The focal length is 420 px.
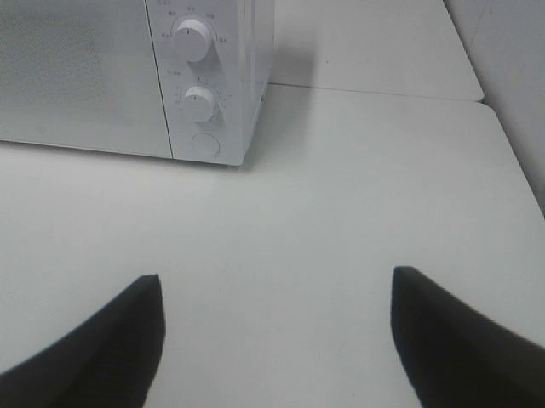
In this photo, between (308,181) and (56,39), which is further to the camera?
(308,181)

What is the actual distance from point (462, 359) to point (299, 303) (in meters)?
0.35

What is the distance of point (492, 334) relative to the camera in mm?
83

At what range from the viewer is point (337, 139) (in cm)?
62.0

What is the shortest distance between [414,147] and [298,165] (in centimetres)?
17.3

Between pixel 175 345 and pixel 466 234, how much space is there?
13.38 inches

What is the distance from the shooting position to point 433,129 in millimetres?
643

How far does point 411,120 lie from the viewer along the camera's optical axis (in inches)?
26.00

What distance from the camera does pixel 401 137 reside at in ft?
2.06

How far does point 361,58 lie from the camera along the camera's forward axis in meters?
0.80

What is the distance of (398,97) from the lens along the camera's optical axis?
2.318 feet

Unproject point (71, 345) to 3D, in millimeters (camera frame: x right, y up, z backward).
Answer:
(-38, -30, -81)

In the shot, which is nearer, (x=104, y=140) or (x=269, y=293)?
(x=269, y=293)

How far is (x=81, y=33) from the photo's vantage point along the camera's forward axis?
45.0 cm

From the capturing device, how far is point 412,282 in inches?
4.18

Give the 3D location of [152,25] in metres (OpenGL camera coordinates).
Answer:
(-0.121, 0.165, -0.433)

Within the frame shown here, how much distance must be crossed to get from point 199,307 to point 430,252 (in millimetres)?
256

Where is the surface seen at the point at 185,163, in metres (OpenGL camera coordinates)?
(-0.118, 0.033, -0.572)

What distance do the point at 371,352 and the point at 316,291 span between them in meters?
0.08

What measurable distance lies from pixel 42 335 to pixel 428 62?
2.432ft

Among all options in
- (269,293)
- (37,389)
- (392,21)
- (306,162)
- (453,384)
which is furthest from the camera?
(392,21)

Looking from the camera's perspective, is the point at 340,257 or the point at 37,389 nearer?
the point at 37,389

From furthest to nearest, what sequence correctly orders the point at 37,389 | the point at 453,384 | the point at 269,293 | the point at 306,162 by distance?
the point at 306,162, the point at 269,293, the point at 453,384, the point at 37,389
